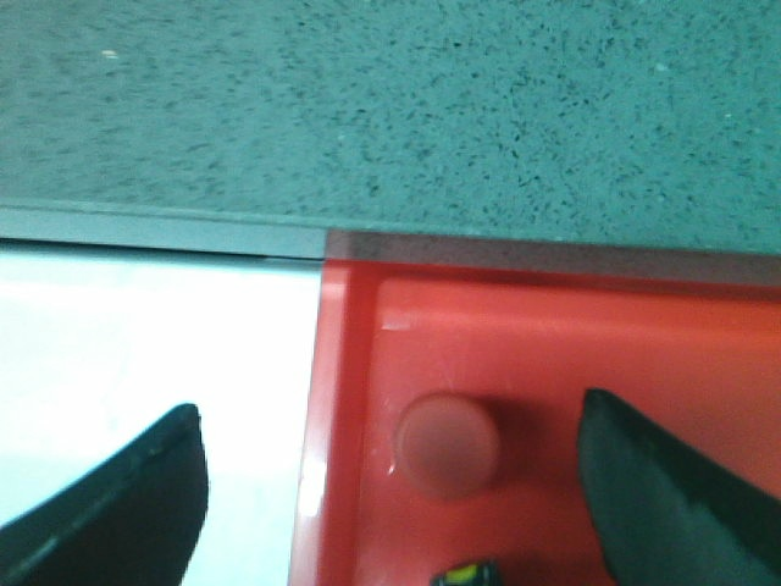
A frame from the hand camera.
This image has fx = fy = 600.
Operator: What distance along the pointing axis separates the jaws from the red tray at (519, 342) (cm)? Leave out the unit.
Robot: 16.0
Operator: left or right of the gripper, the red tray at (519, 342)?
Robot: right
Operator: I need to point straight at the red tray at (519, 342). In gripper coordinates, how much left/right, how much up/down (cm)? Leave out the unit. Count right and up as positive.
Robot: [6.2, -5.9]
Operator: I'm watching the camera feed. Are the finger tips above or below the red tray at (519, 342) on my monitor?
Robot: below
